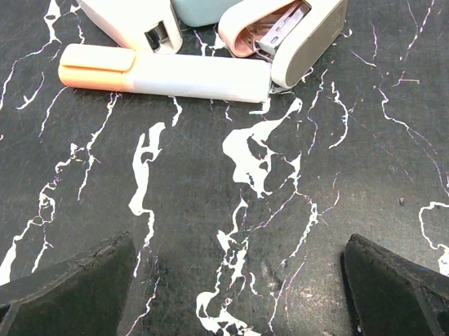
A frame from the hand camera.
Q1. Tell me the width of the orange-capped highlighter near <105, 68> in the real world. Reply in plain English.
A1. A grasp on the orange-capped highlighter near <105, 68> requires a jaw opening of about 2.1 cm.

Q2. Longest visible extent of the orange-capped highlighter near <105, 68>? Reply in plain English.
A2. Along its longest axis, the orange-capped highlighter near <105, 68> measures 11.5 cm.

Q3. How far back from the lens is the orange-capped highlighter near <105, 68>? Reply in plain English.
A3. The range from the camera to the orange-capped highlighter near <105, 68> is 18.5 cm.

